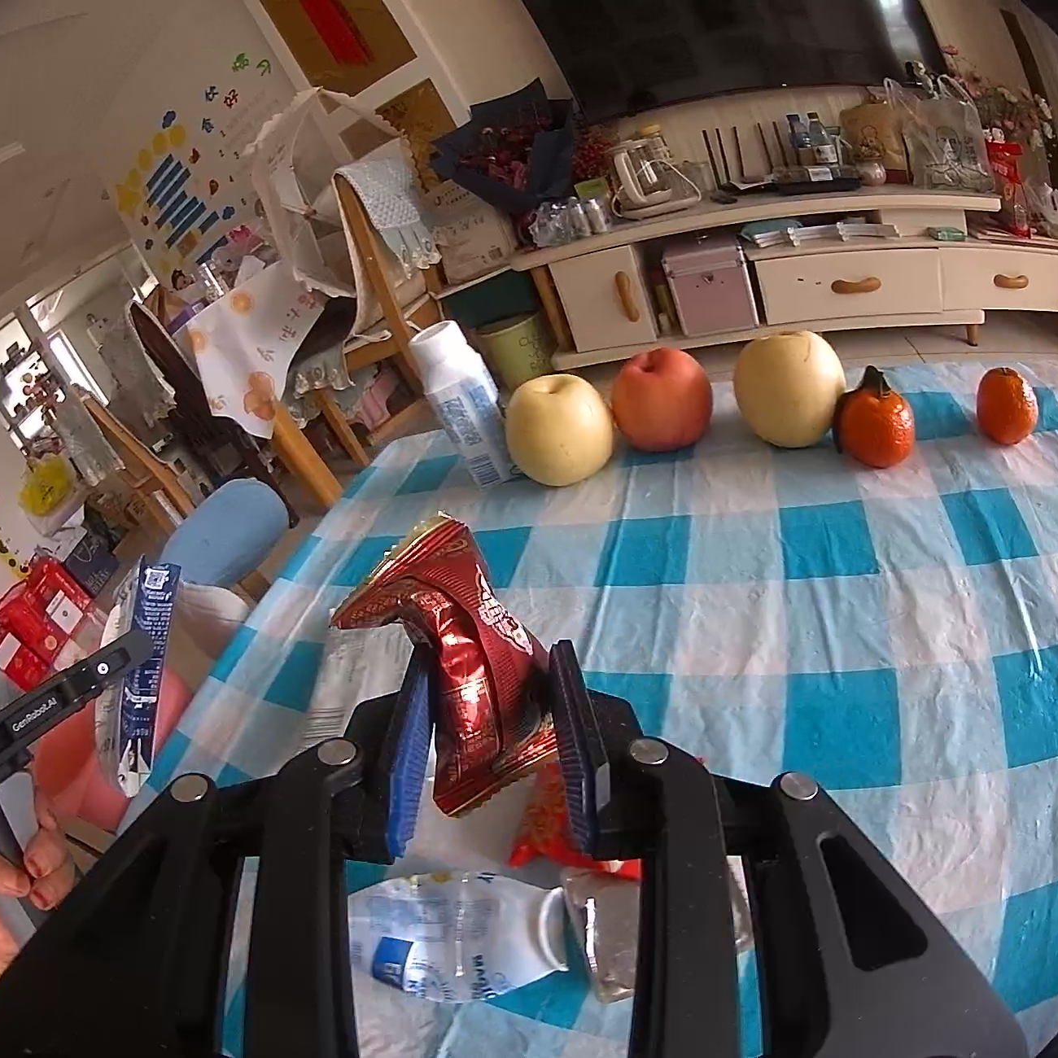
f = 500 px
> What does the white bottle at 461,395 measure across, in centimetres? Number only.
4.8
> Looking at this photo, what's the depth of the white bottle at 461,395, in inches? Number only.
14.0
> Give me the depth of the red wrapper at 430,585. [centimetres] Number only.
12.2
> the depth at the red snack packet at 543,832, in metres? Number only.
0.169
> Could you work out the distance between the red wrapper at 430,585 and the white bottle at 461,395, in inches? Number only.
10.2
